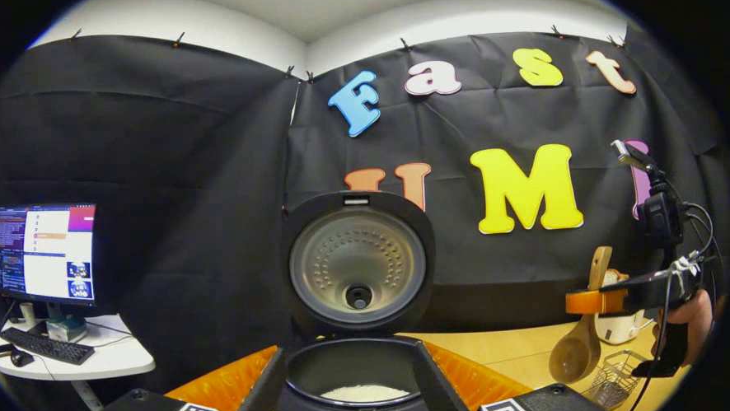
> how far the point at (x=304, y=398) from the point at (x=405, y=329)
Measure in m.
0.221 meters
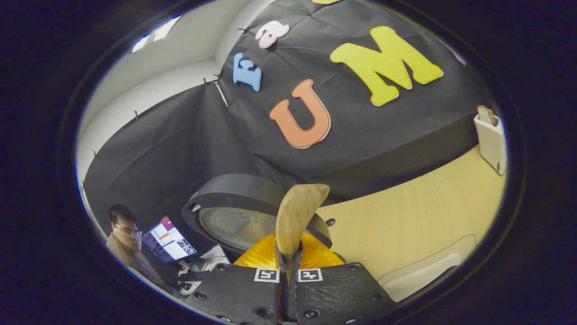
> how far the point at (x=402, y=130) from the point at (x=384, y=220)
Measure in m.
0.372 meters
